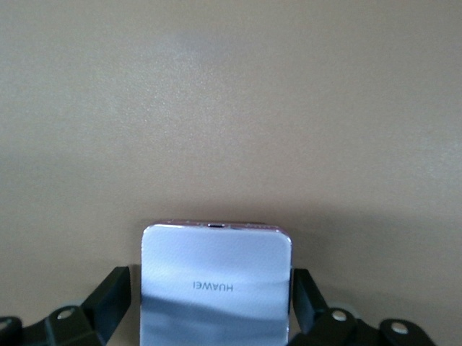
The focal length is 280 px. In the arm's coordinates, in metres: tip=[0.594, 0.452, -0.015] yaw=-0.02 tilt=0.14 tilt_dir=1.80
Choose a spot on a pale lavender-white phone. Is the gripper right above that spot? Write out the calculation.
Pale lavender-white phone: pixel (217, 282)
Going straight down, the gripper lands at: (214, 275)
Offset right in the picture ~ 0.005 m
Offset up in the picture ~ 0.009 m, ignoring height (the point only appears below the landing spot because of the viewpoint)
Picture right, in the arm's axes = (cos(yaw), sin(yaw)) = (cos(-0.02), sin(-0.02)) = (1.000, -0.020)
Picture up, in the arm's axes = (-sin(yaw), cos(yaw)) = (0.020, 1.000)
Move = offset right * picture right + offset up * picture up = 0.005 * (1.000, -0.020) + 0.009 * (0.020, 1.000) = (0.005, 0.009) m
Target = tip + move = (0.594, 0.452) + (0.005, 0.009) = (0.599, 0.461) m
Length of the move = sqrt(0.005**2 + 0.009**2) = 0.010 m
Lined up (within 0.02 m)? 0.010 < 0.02, so yes
